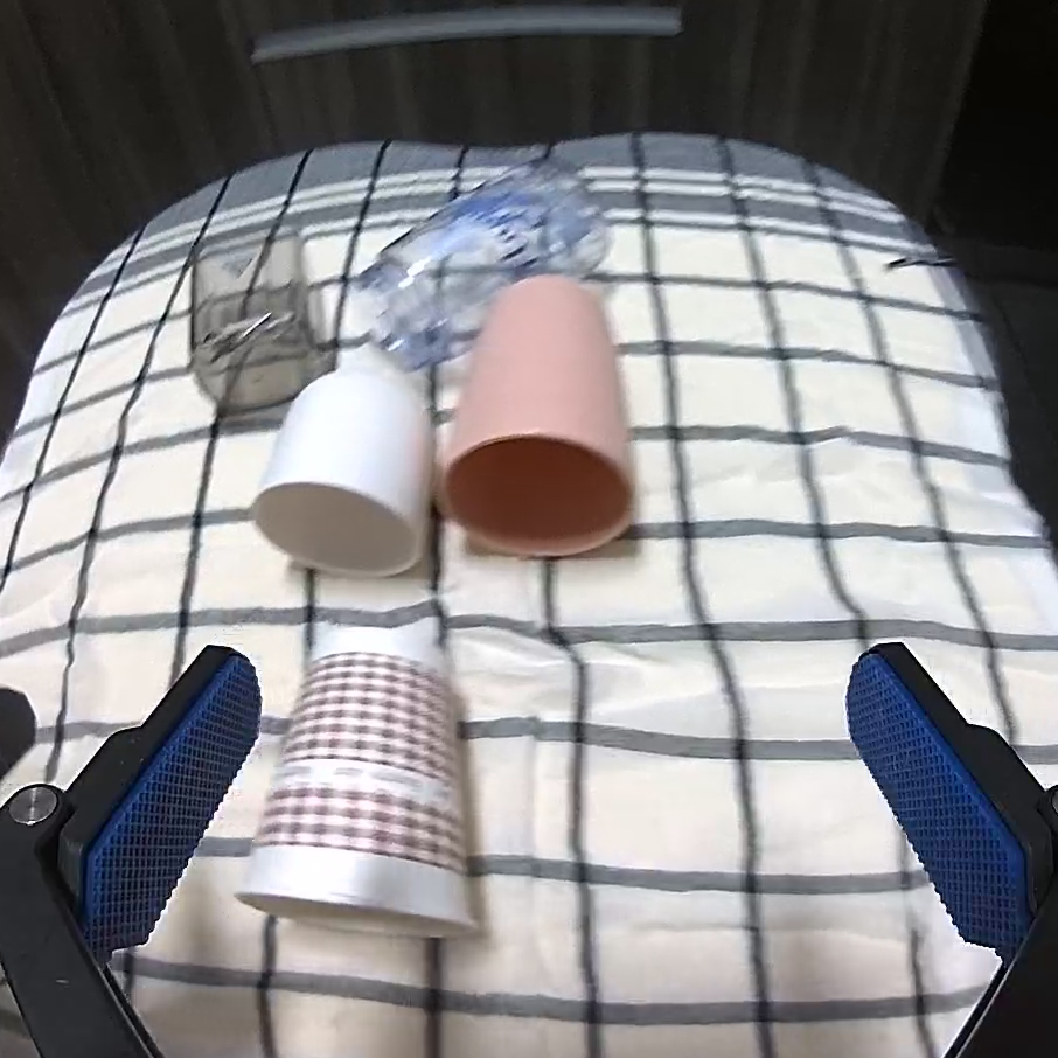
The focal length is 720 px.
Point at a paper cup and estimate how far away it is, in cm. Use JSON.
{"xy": [343, 500], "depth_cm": 24.7}
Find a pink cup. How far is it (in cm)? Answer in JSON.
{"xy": [551, 420], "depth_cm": 24.5}
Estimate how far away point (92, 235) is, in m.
1.03
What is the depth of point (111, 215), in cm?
107.0
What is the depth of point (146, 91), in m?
0.88
